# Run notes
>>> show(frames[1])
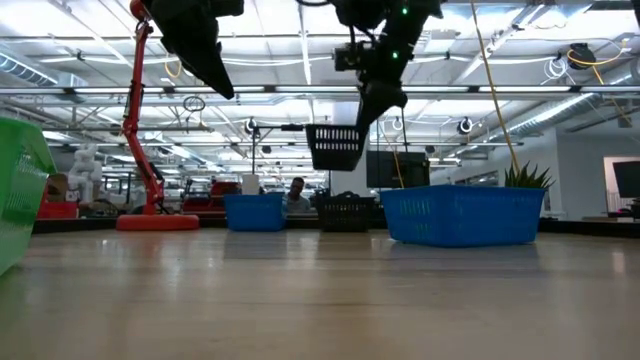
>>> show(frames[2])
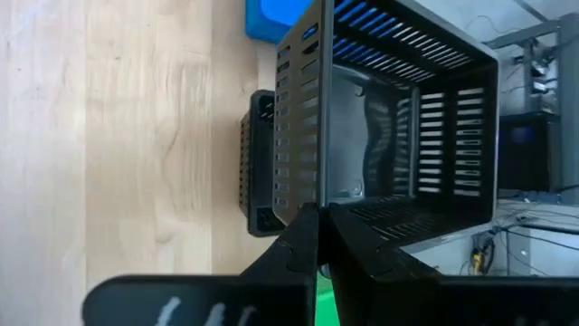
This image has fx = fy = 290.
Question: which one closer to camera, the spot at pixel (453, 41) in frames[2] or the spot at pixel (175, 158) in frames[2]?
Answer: spot at pixel (453, 41) in frames[2]

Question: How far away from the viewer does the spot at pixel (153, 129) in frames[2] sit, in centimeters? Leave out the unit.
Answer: 23.6

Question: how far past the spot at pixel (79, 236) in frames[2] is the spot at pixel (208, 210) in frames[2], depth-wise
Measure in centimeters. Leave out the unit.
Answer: 5.1

